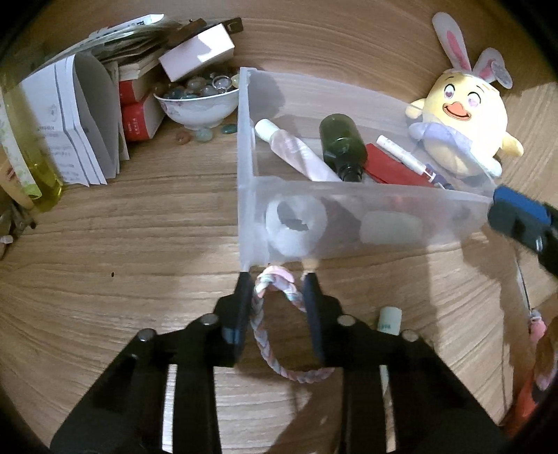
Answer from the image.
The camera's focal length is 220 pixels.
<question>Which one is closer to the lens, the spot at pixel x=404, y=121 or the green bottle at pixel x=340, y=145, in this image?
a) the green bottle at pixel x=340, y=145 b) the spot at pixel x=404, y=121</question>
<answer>a)</answer>
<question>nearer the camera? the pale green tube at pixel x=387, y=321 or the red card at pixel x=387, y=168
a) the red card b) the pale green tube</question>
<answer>b)</answer>
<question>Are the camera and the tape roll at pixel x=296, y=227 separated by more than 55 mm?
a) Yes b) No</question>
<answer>a)</answer>
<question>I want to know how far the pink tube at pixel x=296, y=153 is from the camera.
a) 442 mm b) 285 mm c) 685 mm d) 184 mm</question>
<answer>d)</answer>
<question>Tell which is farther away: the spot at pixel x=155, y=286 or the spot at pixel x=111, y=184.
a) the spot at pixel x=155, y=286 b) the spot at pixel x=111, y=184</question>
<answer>b)</answer>
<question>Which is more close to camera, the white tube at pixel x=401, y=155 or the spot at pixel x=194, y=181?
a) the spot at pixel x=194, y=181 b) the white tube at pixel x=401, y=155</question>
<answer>a)</answer>
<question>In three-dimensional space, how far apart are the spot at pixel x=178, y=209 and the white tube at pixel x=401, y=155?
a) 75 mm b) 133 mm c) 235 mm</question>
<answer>c)</answer>
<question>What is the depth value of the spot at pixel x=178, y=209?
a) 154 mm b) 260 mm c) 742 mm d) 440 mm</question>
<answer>a)</answer>
